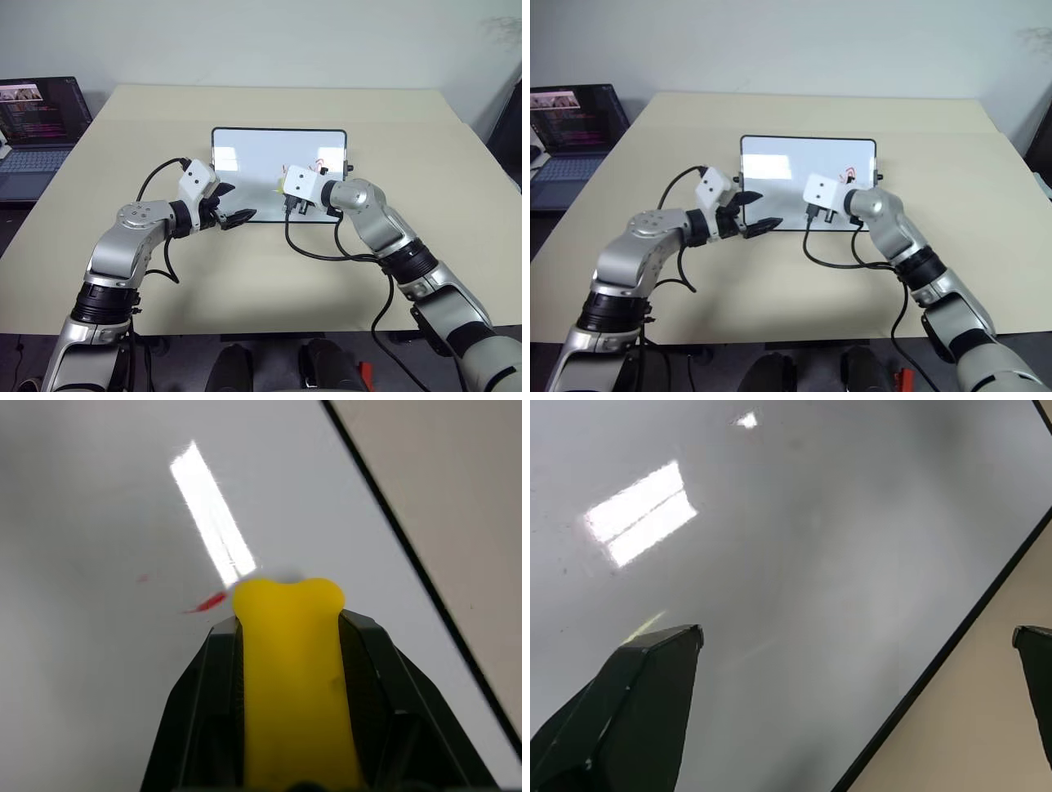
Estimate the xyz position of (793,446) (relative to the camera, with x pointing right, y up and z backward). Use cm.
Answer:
(0.1, 5.1, -16.3)

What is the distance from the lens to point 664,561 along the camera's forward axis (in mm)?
135

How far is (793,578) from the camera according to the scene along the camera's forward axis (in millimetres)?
154

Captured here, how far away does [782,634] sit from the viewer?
0.147 meters

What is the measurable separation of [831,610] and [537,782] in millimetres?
111

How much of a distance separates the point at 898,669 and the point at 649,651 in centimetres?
10.9

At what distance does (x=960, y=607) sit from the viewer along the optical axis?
0.611ft

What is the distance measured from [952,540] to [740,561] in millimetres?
94

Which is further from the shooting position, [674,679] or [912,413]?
[912,413]

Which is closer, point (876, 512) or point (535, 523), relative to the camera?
point (535, 523)

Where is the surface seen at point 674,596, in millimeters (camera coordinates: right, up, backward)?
(-32, 0, -134)

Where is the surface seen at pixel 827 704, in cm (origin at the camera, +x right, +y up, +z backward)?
(1.2, -3.4, -15.0)

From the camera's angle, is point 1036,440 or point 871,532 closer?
point 871,532

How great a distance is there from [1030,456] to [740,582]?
16.8cm

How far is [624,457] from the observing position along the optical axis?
134 millimetres

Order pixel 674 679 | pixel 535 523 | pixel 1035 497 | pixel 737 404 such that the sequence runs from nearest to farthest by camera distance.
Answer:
pixel 674 679 < pixel 535 523 < pixel 737 404 < pixel 1035 497

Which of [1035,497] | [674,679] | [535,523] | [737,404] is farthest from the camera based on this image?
[1035,497]

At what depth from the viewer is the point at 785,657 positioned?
146 mm

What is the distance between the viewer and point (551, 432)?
0.126 metres

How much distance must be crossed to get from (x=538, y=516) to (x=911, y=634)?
12.2 cm

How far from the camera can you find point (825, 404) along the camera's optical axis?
17.2 centimetres

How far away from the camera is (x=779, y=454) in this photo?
0.160 m

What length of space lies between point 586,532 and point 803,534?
6.5 cm
